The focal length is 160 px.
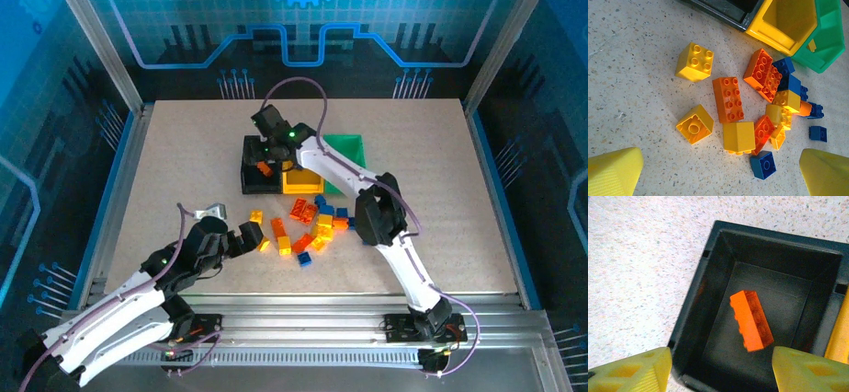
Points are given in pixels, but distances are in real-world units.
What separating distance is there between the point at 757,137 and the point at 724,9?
7.73 inches

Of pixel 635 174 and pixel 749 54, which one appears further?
pixel 749 54

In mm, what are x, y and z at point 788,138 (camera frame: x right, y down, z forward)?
(139, 81, 314)

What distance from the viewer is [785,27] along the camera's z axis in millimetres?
322

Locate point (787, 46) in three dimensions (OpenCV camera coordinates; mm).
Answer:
(127, -95, 291)

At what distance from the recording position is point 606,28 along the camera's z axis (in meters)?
0.169

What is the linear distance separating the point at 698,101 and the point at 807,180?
6.18 inches

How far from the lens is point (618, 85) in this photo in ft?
0.550

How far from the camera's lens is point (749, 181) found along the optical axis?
0.244 meters

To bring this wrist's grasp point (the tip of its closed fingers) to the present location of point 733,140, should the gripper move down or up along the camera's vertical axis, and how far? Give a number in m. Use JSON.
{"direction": "down", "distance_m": 0.022}

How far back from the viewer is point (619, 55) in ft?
0.564

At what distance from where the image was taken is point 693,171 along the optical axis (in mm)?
198

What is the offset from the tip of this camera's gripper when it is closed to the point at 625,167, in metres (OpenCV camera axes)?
(-0.048, 0.001, -0.015)

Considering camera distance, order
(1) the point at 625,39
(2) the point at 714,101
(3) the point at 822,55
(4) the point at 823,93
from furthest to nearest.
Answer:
(4) the point at 823,93, (3) the point at 822,55, (2) the point at 714,101, (1) the point at 625,39

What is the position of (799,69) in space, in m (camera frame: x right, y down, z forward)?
(0.193, -0.066, 0.376)

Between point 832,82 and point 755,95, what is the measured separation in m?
0.339

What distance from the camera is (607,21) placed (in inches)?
6.71

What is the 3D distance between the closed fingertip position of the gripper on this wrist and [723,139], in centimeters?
13.9

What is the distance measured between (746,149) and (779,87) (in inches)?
5.98

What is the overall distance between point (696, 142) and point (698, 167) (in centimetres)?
3.8

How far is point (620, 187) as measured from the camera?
7.5 centimetres

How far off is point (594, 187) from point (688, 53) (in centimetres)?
14.4

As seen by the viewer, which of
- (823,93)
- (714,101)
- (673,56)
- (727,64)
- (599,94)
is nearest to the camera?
(599,94)

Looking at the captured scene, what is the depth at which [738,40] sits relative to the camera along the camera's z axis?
0.906 ft

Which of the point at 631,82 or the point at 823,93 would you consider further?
the point at 823,93

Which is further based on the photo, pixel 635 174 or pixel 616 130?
pixel 616 130

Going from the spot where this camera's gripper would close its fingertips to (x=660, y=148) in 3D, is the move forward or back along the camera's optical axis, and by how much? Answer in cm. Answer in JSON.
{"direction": "forward", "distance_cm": 8.8}
